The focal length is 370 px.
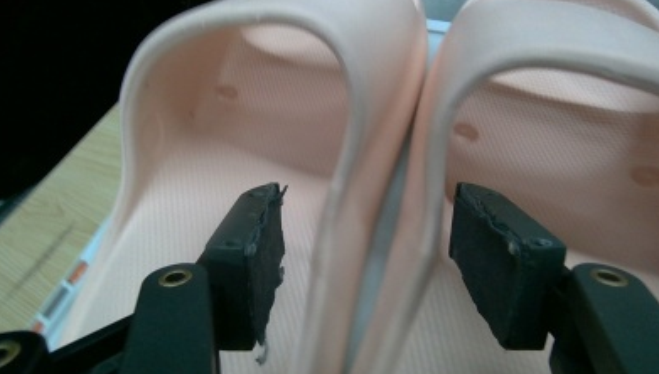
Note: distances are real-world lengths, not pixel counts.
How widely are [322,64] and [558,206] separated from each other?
0.122 metres

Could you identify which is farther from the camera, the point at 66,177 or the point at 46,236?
the point at 66,177

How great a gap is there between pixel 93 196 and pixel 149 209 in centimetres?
27.9

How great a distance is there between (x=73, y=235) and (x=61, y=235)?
0.042 feet

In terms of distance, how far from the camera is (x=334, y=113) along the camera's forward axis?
0.582 feet

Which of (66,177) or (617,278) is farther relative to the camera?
(66,177)

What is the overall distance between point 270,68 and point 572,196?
14.7 centimetres

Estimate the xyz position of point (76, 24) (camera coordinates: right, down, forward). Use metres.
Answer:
(-0.698, -0.450, 1.028)

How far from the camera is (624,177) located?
139 millimetres

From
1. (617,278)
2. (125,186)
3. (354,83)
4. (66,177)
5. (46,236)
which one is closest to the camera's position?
(617,278)

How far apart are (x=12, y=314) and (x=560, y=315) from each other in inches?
17.08

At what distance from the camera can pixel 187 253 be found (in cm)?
15.9

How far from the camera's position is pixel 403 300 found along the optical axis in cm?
12.6

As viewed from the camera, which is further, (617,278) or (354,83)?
(354,83)

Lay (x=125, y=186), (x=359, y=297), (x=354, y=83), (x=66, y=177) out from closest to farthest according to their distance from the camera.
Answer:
1. (x=354, y=83)
2. (x=359, y=297)
3. (x=125, y=186)
4. (x=66, y=177)

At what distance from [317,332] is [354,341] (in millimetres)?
17

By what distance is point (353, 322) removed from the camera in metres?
0.135

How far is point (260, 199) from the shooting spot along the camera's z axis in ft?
0.307

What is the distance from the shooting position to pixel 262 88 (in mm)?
184

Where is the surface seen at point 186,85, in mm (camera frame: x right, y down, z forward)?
(-64, -46, 167)

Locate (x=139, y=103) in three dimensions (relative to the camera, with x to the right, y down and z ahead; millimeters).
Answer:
(-70, -31, 137)

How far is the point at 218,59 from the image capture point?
179mm

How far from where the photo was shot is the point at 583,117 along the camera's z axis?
0.146 metres
